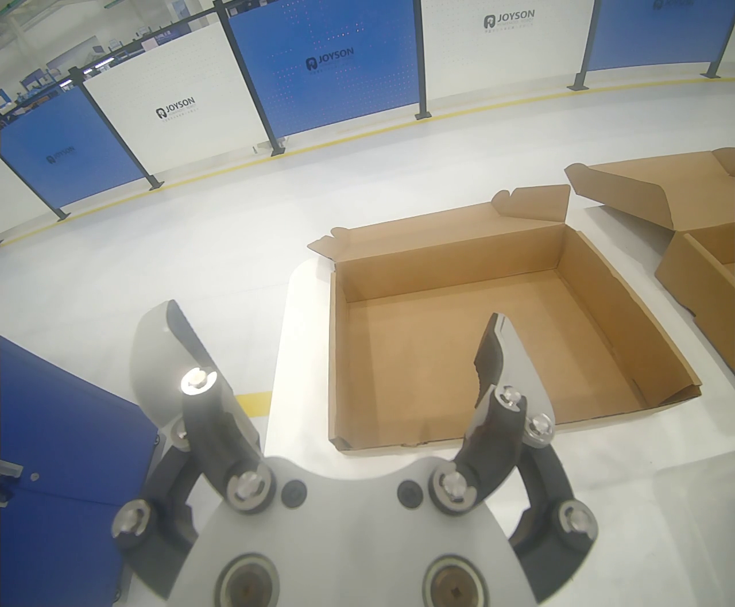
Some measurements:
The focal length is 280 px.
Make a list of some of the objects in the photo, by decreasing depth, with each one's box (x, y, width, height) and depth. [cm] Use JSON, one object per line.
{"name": "white partition panel", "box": [86, 22, 181, 151], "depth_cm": 247.2}
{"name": "blue partition panel", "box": [230, 0, 189, 137], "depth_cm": 227.7}
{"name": "white partition panel", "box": [422, 0, 171, 99], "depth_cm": 219.0}
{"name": "open cardboard box", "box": [310, 185, 389, 265], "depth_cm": 39.9}

